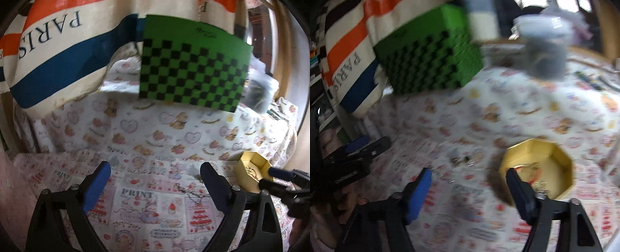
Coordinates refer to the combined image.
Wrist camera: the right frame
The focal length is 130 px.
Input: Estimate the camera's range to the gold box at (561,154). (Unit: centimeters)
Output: approximately 17.6 cm
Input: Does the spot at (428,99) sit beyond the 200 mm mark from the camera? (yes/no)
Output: yes
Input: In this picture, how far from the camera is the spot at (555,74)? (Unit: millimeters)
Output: approximately 152 mm
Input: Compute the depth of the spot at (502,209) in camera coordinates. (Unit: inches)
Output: approximately 6.3 in
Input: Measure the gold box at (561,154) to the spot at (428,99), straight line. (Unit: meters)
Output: approximately 0.276 m
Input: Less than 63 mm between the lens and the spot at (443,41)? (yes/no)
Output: no
